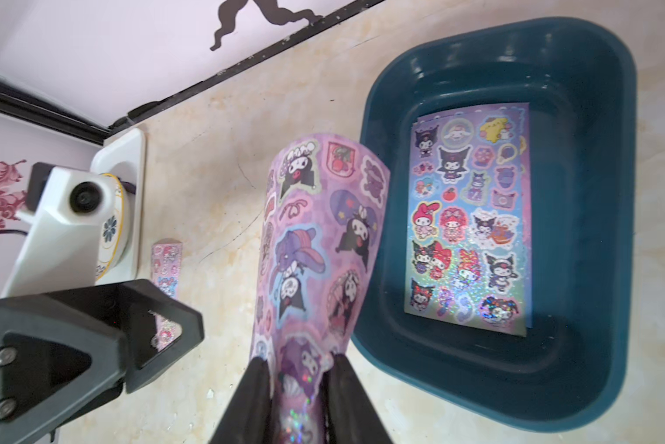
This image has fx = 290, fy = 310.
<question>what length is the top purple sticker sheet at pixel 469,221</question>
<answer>6.9 inches.</answer>
